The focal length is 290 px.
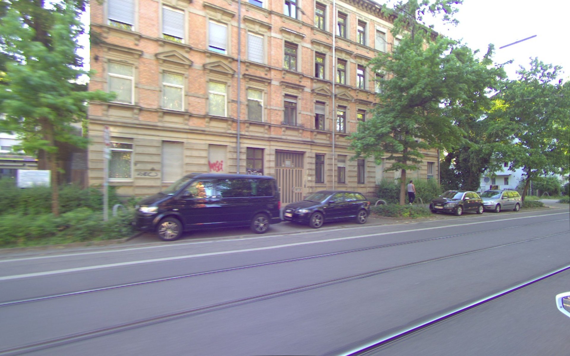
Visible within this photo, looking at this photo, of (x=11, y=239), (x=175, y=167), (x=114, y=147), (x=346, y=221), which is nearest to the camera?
(x=11, y=239)

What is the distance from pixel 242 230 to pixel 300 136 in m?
10.2

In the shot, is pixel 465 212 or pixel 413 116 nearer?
pixel 413 116

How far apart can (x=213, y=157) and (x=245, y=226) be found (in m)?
6.91

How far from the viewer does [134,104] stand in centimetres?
1393

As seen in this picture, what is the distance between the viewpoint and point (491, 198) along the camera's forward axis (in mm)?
19830

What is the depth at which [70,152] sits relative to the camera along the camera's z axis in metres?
15.8

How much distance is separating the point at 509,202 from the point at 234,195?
20907 mm

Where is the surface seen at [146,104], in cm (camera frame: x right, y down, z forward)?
(-696, -357, 1443)

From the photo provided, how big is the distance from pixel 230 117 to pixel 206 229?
26.4ft

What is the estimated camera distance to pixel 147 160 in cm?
1448

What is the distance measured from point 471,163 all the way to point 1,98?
97.9ft

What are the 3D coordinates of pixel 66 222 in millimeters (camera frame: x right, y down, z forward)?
(-6411, 1199, 8495)

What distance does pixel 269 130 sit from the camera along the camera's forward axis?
18.1 metres

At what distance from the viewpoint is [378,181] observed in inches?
901

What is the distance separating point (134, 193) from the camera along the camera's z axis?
14.2 metres

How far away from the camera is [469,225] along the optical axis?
1072 centimetres

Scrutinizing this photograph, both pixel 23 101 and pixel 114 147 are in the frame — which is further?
pixel 114 147

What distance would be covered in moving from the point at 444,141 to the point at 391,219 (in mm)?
5142

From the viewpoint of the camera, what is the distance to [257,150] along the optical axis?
18.9 metres

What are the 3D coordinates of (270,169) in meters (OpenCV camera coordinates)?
(-1.06, -0.64, 18.02)

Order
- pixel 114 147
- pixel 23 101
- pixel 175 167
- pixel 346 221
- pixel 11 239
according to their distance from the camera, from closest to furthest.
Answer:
pixel 11 239, pixel 23 101, pixel 346 221, pixel 114 147, pixel 175 167
